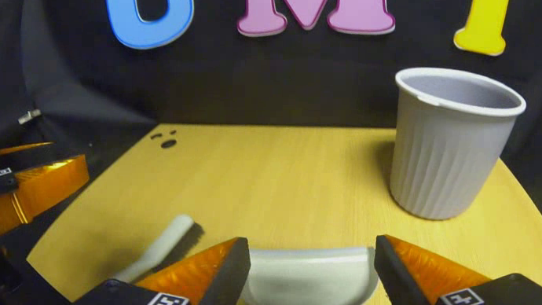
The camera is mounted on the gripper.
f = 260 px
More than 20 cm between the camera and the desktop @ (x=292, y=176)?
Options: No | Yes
Yes
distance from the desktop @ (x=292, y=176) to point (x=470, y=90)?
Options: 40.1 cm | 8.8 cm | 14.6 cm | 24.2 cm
40.1 cm
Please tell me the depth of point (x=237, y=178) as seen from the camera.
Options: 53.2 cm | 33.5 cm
53.2 cm
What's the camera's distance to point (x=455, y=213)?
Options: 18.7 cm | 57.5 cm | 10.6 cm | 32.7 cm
32.7 cm
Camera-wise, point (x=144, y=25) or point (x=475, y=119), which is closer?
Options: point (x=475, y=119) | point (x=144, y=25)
point (x=475, y=119)
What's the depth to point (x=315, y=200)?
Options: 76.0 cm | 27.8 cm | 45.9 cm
45.9 cm
